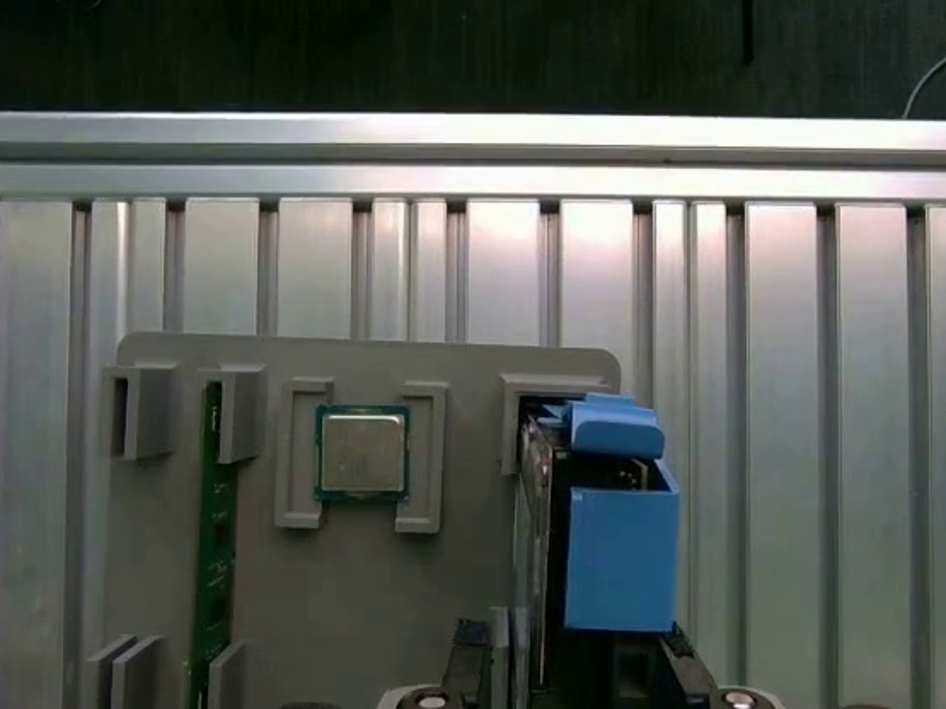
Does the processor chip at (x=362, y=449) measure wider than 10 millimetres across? Yep.
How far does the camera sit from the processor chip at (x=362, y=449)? About 26.2 centimetres.
